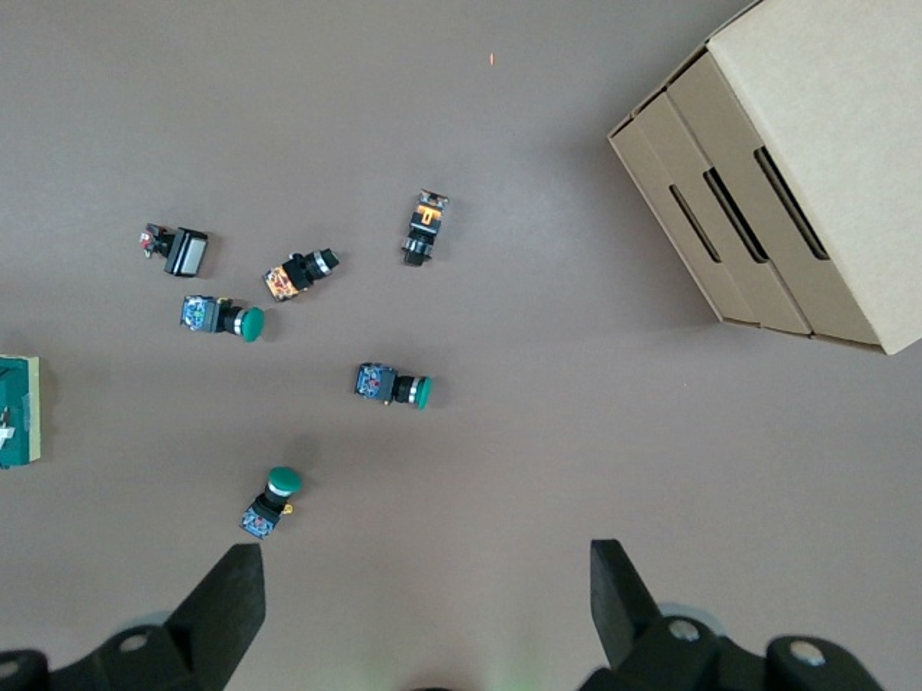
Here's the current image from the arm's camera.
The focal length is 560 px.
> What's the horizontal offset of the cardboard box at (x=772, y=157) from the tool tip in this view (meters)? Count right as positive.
0.213
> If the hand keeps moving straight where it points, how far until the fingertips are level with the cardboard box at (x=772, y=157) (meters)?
0.213
